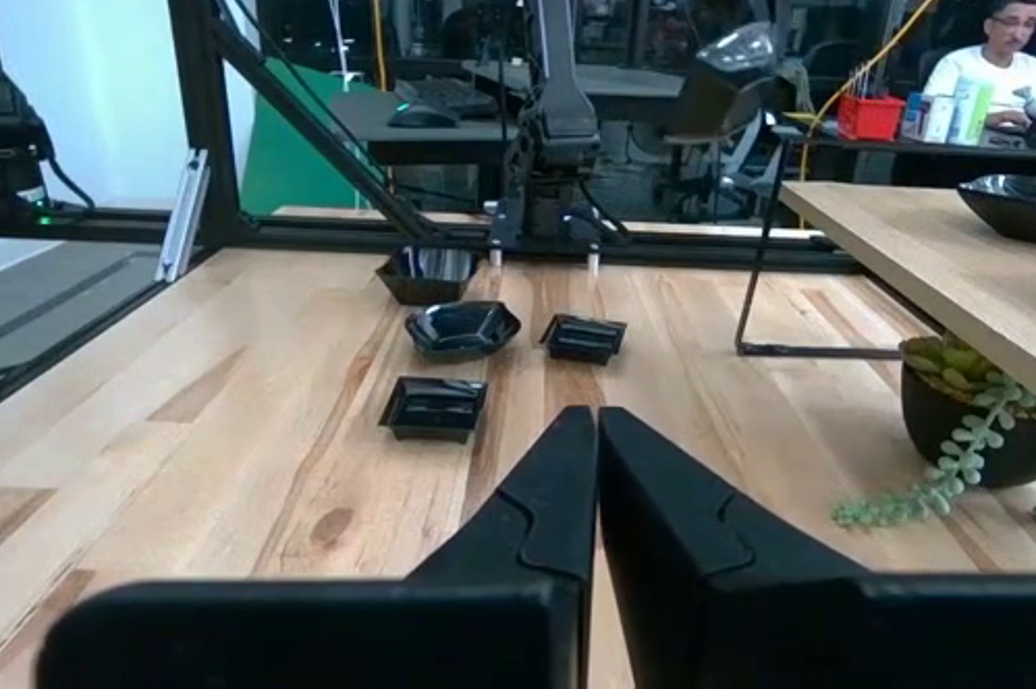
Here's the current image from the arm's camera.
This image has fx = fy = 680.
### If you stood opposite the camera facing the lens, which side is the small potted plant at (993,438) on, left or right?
left

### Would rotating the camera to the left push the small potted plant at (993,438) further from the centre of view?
yes

